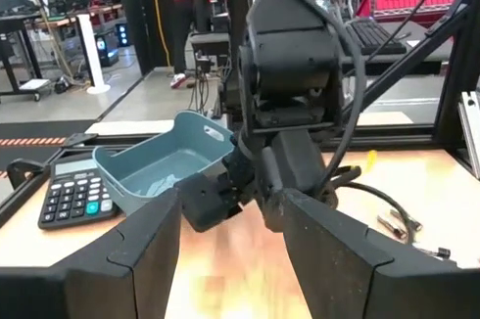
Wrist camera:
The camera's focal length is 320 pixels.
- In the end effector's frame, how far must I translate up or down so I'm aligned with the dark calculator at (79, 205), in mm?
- 193 mm down.
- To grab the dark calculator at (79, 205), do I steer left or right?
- Left.
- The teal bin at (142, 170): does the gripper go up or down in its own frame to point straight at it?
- Down.
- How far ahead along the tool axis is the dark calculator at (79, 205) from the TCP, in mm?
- Approx. 324 mm.
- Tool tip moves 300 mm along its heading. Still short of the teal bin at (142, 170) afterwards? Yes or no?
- Yes.
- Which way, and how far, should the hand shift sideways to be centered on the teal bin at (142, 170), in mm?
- 119 mm to the left.
